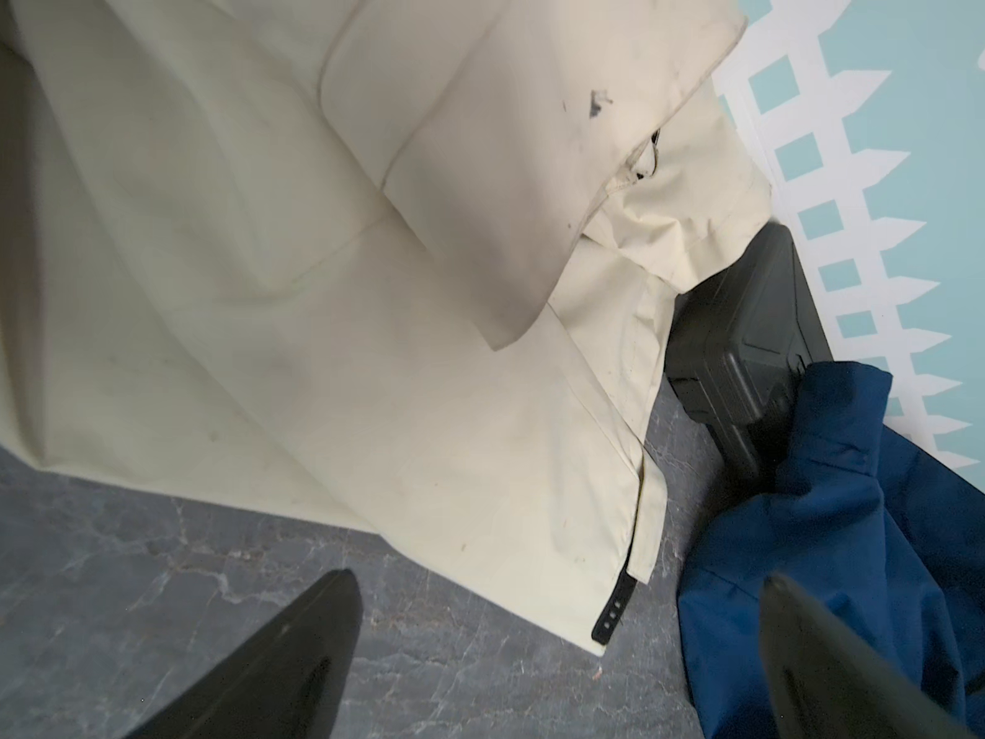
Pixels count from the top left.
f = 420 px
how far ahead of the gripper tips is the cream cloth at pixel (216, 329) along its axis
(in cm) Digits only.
5.7
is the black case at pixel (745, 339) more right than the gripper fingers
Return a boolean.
true
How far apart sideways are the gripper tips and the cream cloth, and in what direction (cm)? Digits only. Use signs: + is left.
10.5
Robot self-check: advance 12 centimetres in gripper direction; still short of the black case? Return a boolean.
true
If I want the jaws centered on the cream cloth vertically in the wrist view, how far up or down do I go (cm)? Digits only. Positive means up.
3.8
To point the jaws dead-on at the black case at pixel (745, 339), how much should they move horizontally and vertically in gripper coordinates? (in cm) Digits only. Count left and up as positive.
[-13.7, -3.3]
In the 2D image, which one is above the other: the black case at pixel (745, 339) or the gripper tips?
the black case at pixel (745, 339)
